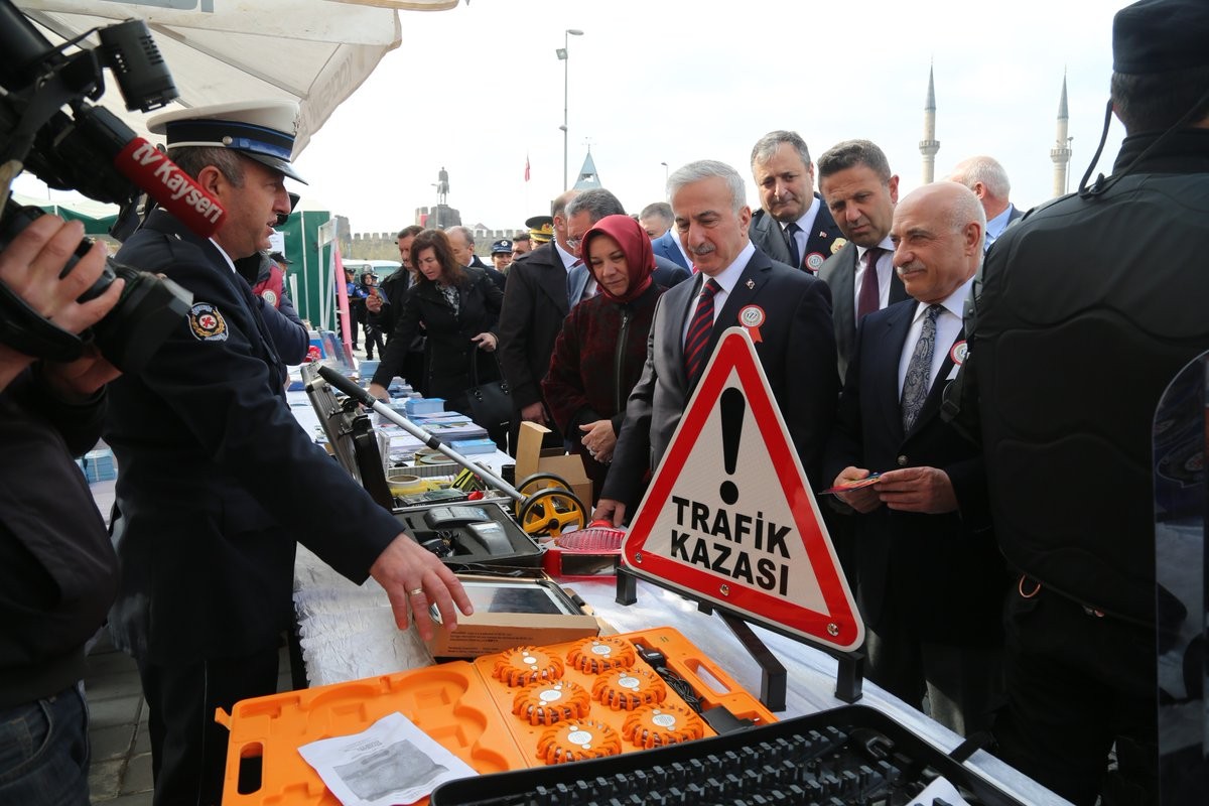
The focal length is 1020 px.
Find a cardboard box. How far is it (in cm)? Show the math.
Position in the image: (510, 626)
Opposite edges: (428, 642), (594, 617)
Apparent span = sqrt((594 - 428)**2 + (642 - 617)**2) = 168 px
Actual span ~ 28.0 cm
Distance = focal length * actual span / apparent span = 1020 * 28.0 / 168 = 170.0 cm
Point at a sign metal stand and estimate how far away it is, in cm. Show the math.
Position in the image: (744, 527)
Opposite edges: (711, 357), (845, 701)
Apparent span = sqrt((845 - 711)**2 + (701 - 357)**2) = 369 px
Actual span ~ 63.4 cm
Distance = focal length * actual span / apparent span = 1020 * 63.4 / 369 = 175.3 cm
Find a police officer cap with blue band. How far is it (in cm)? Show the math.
Position in the image: (237, 131)
Opposite edges: (147, 121), (292, 135)
Apparent span = sqrt((292 - 147)**2 + (135 - 121)**2) = 146 px
Actual span ~ 27.8 cm
Distance = focal length * actual span / apparent span = 1020 * 27.8 / 146 = 194.2 cm
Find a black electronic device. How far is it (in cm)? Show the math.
Position in the image: (516, 597)
Opposite edges: (430, 606), (578, 605)
Apparent span = sqrt((578 - 430)**2 + (606 - 605)**2) = 148 px
Actual span ~ 27.6 cm
Distance = focal length * actual span / apparent span = 1020 * 27.6 / 148 = 190.2 cm
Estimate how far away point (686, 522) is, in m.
1.846
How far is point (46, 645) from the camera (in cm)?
135.0
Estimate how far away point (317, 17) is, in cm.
284.8
